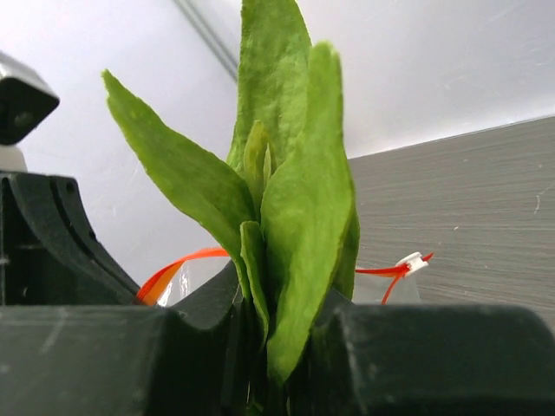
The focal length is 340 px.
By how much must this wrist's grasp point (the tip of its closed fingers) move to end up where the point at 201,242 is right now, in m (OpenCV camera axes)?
(-0.162, 0.052, 0.639)

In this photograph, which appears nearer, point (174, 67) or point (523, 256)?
point (523, 256)

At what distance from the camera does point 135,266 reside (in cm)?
71.3

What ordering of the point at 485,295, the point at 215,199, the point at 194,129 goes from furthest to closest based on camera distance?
the point at 194,129 → the point at 485,295 → the point at 215,199

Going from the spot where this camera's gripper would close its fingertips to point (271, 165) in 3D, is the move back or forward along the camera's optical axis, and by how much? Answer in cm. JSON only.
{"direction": "back", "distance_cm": 3.3}

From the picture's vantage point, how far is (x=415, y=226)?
1.522 ft

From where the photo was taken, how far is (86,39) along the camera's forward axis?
668 millimetres

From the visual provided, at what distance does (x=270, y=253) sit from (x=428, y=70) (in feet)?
1.88

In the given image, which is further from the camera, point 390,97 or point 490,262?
point 390,97

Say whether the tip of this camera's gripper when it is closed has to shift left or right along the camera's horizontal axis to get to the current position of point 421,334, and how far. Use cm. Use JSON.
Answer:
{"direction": "right", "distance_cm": 1.7}

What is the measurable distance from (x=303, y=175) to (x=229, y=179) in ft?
0.10

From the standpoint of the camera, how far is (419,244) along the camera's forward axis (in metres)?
0.43

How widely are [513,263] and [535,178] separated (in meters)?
0.13

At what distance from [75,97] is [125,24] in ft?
0.63

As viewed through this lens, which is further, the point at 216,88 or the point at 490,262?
the point at 216,88

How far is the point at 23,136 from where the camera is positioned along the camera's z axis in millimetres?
199

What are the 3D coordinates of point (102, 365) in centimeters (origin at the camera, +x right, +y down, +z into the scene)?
(-1.6, 1.4, 3.1)

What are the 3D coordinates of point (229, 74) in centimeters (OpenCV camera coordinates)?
(-10.6, -33.6, 83.2)

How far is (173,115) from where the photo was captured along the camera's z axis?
2.495ft

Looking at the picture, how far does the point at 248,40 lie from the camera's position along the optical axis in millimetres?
123

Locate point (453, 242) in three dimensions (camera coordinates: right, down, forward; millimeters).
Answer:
(213, 36, 400)

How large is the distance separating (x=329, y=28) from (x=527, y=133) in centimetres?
36.5

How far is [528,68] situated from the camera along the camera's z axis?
1.513 feet

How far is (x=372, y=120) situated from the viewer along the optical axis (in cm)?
70.1

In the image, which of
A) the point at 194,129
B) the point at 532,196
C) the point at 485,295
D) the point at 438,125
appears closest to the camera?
the point at 485,295

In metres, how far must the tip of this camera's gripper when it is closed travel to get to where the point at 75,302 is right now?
0.11

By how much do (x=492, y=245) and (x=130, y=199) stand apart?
0.64 meters
